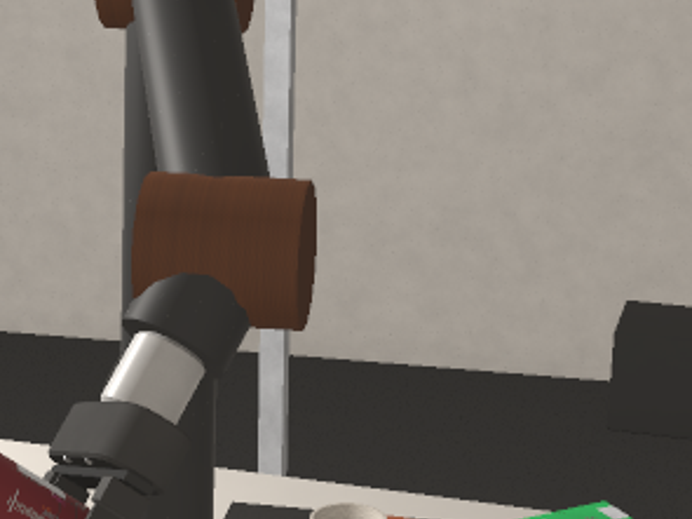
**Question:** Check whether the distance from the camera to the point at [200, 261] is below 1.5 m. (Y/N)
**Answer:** Y

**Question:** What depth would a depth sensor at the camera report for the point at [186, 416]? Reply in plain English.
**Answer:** I'd say 1.37 m.

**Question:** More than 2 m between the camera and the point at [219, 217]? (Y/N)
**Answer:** N

